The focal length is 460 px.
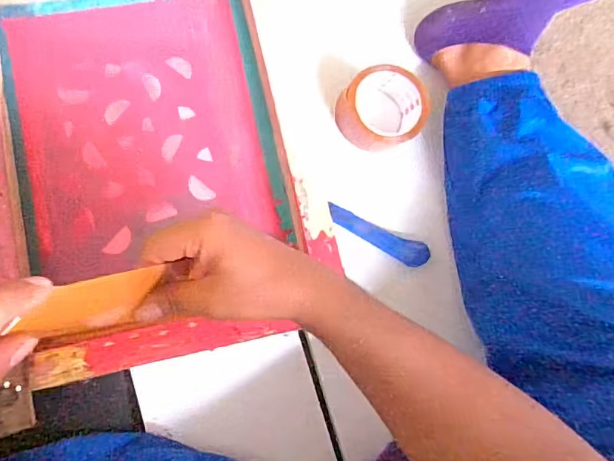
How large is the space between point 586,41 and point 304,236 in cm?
48.3

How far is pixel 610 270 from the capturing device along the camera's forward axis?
51.1 cm

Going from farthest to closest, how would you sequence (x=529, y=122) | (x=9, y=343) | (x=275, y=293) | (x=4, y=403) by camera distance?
(x=529, y=122) > (x=4, y=403) > (x=275, y=293) > (x=9, y=343)

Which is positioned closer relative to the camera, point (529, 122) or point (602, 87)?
point (529, 122)

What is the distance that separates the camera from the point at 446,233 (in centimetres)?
61.6

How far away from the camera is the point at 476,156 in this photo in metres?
0.595

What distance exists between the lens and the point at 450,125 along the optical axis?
60.8 cm

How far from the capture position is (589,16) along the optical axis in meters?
0.677

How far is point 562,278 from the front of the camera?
21.33 inches

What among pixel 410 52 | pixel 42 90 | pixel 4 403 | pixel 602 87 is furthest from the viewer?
pixel 602 87

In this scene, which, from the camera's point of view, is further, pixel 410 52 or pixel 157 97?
pixel 410 52

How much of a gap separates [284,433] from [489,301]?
28.3 centimetres

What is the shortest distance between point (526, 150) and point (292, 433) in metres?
0.412

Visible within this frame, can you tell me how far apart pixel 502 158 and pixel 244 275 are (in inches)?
15.19

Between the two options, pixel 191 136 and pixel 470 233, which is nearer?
pixel 191 136

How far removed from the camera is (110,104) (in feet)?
1.673

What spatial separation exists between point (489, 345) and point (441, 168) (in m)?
0.216

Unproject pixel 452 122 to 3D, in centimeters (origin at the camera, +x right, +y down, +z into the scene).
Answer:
(17.3, -13.7, 60.6)

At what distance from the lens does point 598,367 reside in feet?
1.710

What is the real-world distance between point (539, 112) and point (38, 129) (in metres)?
0.559

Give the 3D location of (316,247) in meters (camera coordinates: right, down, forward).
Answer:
(0.006, 0.016, 0.529)

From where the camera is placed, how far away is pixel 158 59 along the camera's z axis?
530 mm

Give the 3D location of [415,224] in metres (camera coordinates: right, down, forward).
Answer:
(0.127, -0.011, 0.608)
